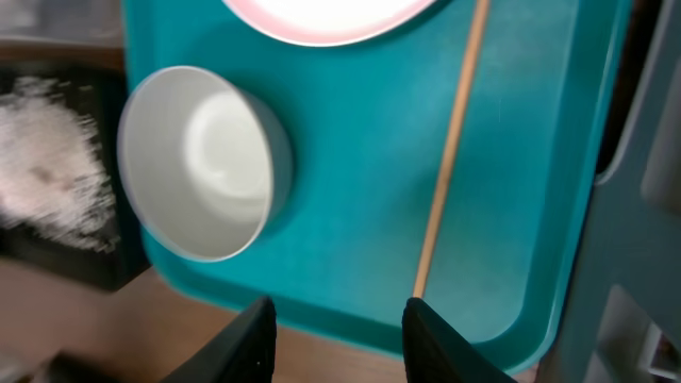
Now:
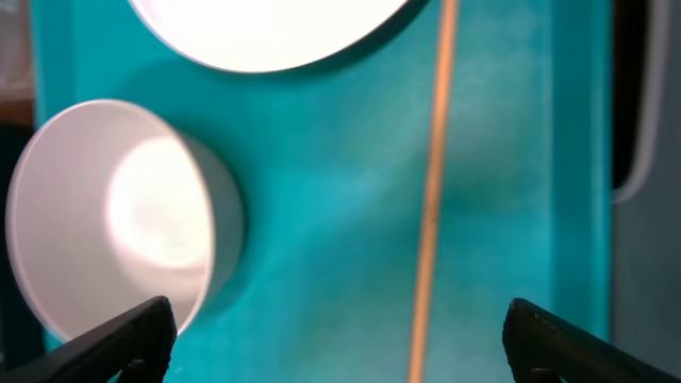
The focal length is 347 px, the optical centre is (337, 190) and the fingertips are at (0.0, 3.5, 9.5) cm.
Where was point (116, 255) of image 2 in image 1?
[193, 184]
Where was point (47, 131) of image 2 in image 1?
[143, 90]
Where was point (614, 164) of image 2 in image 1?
[599, 153]
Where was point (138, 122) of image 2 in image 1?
[211, 83]
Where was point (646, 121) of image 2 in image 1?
[630, 122]
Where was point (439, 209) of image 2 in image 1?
[452, 173]
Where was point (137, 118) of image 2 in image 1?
[210, 80]
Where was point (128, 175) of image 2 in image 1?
[201, 122]
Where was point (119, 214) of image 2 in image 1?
[194, 152]
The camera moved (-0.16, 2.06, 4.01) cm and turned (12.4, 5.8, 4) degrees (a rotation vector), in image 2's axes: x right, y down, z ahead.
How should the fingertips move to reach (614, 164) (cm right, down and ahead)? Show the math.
In image 1: (599, 153)
Lens distortion: small
Without the rotation = (599, 153) rotated by (-12.4, -5.8, -4) degrees = (546, 213)
Disparity in x = 546 - 614 = -68 px
Pixels from centre = 546 - 337 = 209 px
Depth = (focal length * move right - pixels from centre * move ahead) / disparity = (347 * (-0.16) - 209 * 4.01) / (-68) = (-55.52 - 838.09) / (-68) = -893.61 / (-68) = 13.1 cm
Right of the camera = (x - centre x) * depth / focal length = (614 - 337) * 13.1 / 347 = 10.5 cm
Down from the camera = (y - centre y) * depth / focal length = (164 - 190) * 13.1 / 347 = -1.0 cm
Offset = (right, down, depth) - fingertips = (10.5, -1.0, 13.1) - (0.0, 3.5, 9.5) = (10.5, -4.5, 3.6) cm
Between the fingers? no
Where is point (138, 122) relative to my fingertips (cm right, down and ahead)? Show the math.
In image 1: (211, 83)
Lens distortion: small
Without the rotation = (211, 83) rotated by (-12.4, -5.8, -4) degrees = (171, 169)
Disparity in y = 169 - 122 = 47 px
Pixels from centre = 169 - 190 = -21 px
Depth = (focal length * move down - pixels from centre * move ahead) / disparity = (347 * 2.06 - (-21) * 4.01) / 47 = (714.82 - (-84.21)) / 47 = 799.03 / 47 = 17.0 cm
Right of the camera = (x - centre x) * depth / focal length = (138 - 337) * 17.0 / 347 = -9.7 cm
Down from the camera = (y - centre y) * depth / focal length = (122 - 190) * 17.0 / 347 = -3.3 cm
Offset = (right, down, depth) - fingertips = (-9.7, -3.3, 17.0) - (0.0, 3.5, 9.5) = (-9.7, -6.8, 7.5) cm
Between the fingers? no
